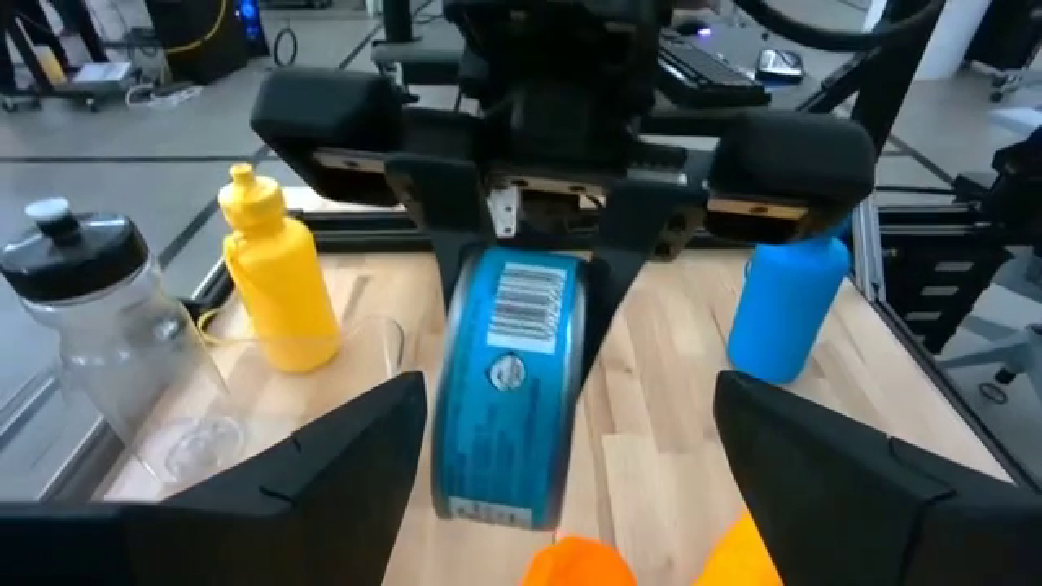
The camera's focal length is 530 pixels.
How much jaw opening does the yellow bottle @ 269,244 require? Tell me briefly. The width across the yellow bottle @ 269,244 works out to 0.068 m.
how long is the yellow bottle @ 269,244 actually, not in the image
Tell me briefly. Physically, the yellow bottle @ 269,244 is about 0.194 m in length.
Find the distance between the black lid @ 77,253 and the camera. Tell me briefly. The black lid @ 77,253 lies at roughly 0.295 m from the camera.
